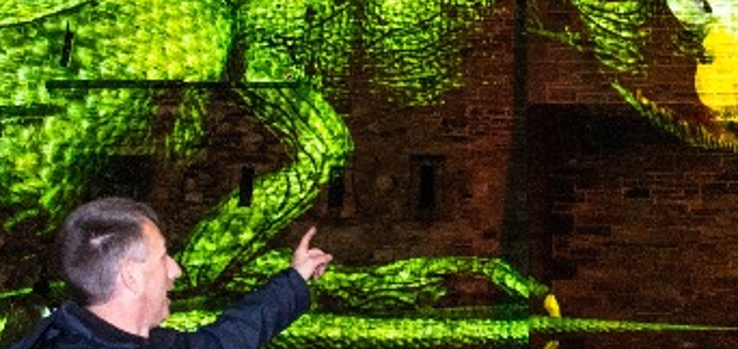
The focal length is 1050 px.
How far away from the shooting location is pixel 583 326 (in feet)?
27.3

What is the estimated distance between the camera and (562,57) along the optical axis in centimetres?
982

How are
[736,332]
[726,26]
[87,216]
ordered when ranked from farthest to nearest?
[726,26] > [736,332] > [87,216]

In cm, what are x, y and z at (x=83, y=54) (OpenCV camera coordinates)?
(-304, -128, 1166)

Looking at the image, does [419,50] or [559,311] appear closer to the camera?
[559,311]

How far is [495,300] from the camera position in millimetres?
9615

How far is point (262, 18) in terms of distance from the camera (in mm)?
12007

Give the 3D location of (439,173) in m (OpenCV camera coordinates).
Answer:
(0.71, -0.01, 10.46)

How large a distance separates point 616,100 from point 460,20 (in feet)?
7.70

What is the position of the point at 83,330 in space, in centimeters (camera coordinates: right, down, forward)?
(-62, 34, 236)

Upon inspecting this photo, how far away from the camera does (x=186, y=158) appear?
35.0ft

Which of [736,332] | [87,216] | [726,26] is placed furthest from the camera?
[726,26]

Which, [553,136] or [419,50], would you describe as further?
[419,50]

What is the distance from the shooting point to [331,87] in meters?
11.1

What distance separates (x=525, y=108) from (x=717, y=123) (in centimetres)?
198

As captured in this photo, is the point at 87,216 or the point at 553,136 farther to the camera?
the point at 553,136

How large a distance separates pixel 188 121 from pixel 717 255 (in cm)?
536

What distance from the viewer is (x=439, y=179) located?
1042 centimetres

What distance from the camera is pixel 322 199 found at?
1036 centimetres

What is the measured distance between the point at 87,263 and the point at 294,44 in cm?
937

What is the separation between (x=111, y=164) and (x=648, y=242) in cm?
540

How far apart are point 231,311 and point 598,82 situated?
732 centimetres

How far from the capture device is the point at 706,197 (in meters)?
8.81
